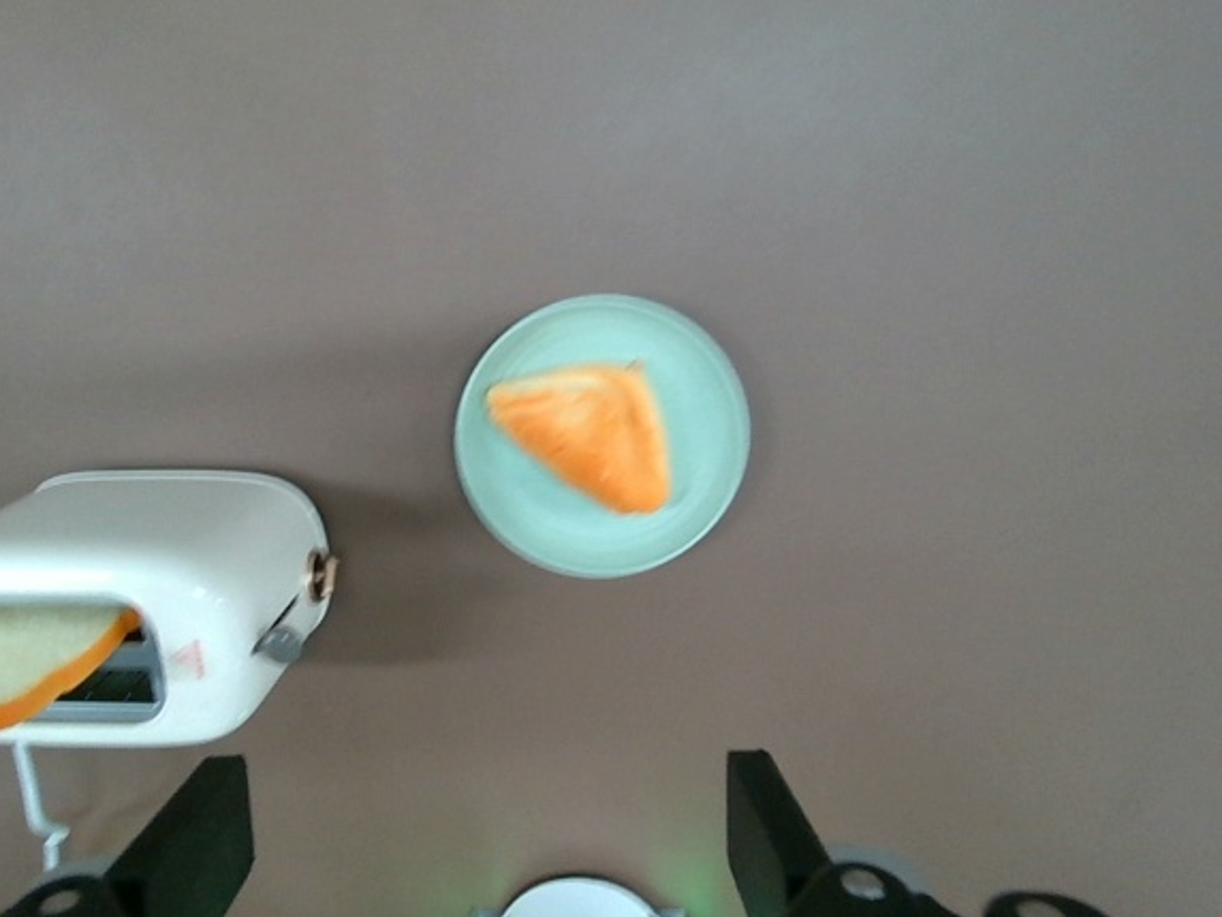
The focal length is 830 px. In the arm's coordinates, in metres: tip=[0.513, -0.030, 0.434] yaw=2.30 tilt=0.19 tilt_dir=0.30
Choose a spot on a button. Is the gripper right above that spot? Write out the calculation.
Button: pixel (283, 640)
Spot straight below the gripper: (583, 354)
Error right in the image ≈ -0.177 m
Error up in the image ≈ -0.146 m
Image right, in the arm's axes = (cos(yaw), sin(yaw)) = (cos(2.30), sin(2.30)) = (-0.666, 0.746)
Image up, in the arm's axes = (-sin(yaw), cos(yaw)) = (-0.746, -0.666)
Move = error right × image right + error up × image up = -0.177 × (-0.666, 0.746) + (-0.146) × (-0.746, -0.666) = (0.227, -0.035) m
New position = tip + move = (0.513, -0.030) + (0.227, -0.035) = (0.740, -0.065) m
Length of the move = √(0.227² + (-0.035)²) = 0.230 m
Lined up (within 0.02 m)? 0.230 ≥ 0.02, so no
